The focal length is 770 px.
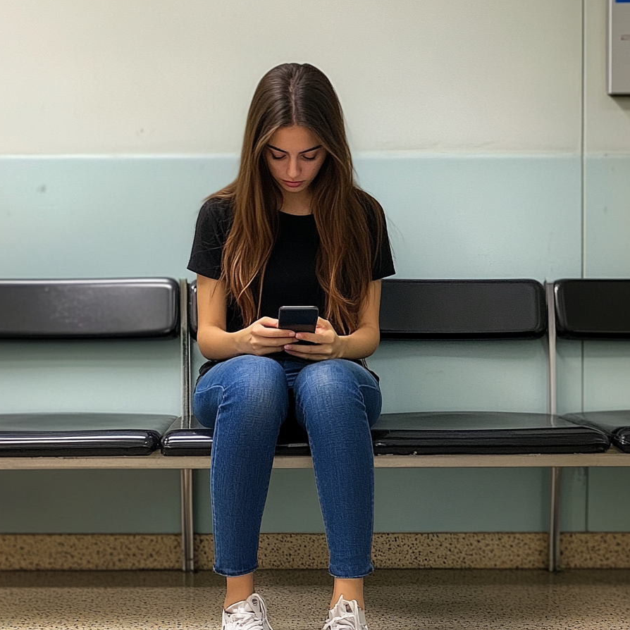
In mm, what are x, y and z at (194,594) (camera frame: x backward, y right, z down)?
(-2152, -334, 777)

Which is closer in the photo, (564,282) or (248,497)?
(248,497)

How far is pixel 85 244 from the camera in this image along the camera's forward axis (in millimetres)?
2417

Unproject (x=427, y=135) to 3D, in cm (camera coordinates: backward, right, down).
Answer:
(-241, 35, -56)

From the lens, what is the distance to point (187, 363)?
2.34m

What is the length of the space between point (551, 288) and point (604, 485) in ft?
2.13

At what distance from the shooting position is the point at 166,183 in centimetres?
241

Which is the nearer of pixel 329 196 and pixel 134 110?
pixel 329 196

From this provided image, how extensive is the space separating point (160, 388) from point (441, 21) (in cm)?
143

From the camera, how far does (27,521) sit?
7.93 ft

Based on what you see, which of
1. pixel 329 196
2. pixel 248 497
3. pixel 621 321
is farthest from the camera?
pixel 621 321

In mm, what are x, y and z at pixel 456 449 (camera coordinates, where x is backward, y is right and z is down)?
(-1775, 324, 306)

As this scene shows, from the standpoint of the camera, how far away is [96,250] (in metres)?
2.42

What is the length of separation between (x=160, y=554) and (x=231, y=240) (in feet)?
3.63

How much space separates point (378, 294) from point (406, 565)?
943 mm

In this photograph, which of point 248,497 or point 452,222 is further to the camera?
point 452,222

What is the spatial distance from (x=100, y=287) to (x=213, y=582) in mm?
925

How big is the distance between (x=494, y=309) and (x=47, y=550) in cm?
156

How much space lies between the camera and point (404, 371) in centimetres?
241

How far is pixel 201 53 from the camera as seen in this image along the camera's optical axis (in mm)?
2387

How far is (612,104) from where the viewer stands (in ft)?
7.93

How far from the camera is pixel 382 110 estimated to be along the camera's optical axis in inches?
94.7

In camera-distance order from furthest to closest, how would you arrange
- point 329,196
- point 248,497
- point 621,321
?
point 621,321
point 329,196
point 248,497
